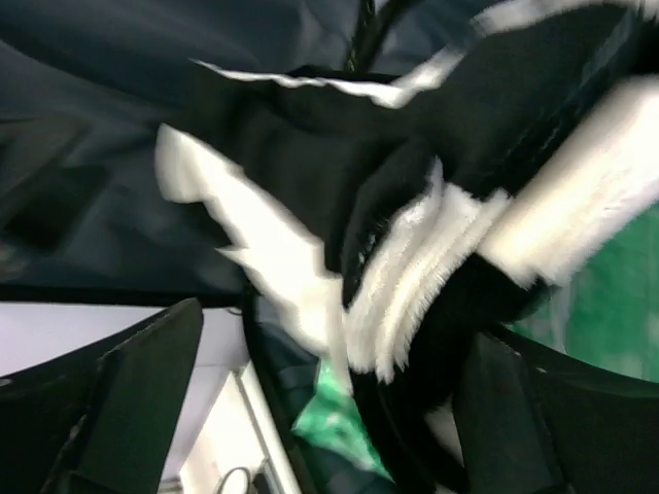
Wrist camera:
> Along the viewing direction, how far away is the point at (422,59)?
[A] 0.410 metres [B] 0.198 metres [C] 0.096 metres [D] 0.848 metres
A
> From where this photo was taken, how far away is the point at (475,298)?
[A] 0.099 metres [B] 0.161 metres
A
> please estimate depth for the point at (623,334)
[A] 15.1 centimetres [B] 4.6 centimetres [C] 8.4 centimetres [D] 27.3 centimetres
D
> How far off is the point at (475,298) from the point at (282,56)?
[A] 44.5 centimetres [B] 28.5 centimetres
A
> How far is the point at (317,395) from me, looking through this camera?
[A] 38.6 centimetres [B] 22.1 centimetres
A
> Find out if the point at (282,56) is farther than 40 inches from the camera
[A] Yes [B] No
B
